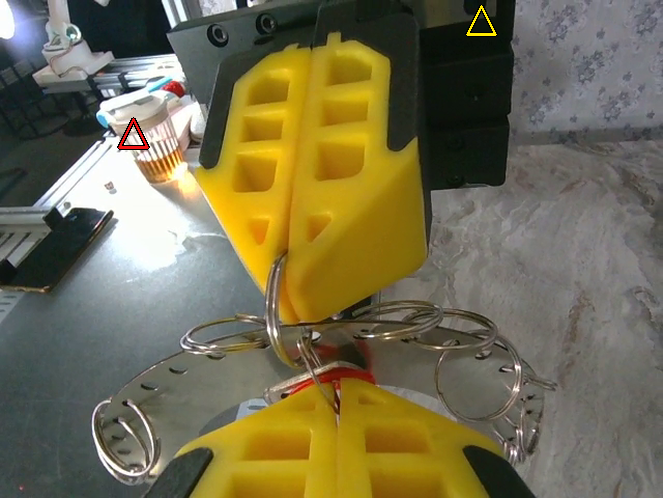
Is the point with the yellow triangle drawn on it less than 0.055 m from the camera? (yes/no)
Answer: no
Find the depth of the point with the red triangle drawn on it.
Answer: about 0.618 m
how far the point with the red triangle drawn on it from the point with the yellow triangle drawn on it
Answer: about 0.622 m
